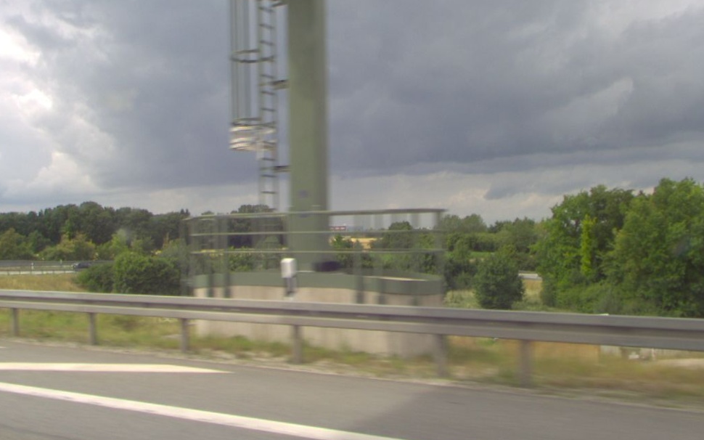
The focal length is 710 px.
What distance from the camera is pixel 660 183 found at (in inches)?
3254

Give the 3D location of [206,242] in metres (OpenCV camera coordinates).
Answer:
(-2.51, 0.37, 12.04)

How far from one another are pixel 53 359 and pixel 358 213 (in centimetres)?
485

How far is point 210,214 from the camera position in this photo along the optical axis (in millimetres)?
12091

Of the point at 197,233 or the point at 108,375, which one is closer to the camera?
the point at 108,375

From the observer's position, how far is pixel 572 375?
10.3 m

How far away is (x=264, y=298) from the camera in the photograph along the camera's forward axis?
460 inches

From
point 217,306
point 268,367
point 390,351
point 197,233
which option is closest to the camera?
point 268,367

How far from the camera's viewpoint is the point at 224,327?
39.4ft

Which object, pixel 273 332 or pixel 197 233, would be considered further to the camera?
pixel 197 233

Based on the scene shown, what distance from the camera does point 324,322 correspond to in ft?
30.1

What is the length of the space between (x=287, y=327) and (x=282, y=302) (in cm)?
41

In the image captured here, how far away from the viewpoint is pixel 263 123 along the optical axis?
13.0 m

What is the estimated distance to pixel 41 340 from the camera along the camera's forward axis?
11598 millimetres

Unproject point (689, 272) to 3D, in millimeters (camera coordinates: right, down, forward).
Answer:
(35608, 5466, 79148)

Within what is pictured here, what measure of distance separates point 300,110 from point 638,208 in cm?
7789

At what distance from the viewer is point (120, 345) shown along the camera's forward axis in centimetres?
1107

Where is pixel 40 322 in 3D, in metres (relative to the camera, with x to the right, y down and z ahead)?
(-6.82, 2.16, 15.01)

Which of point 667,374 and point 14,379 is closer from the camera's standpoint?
point 14,379

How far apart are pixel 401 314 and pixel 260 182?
14.7 ft

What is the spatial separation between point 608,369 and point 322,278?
4312mm

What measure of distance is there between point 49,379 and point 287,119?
5887 millimetres

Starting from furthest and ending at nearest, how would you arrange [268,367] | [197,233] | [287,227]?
[197,233], [287,227], [268,367]
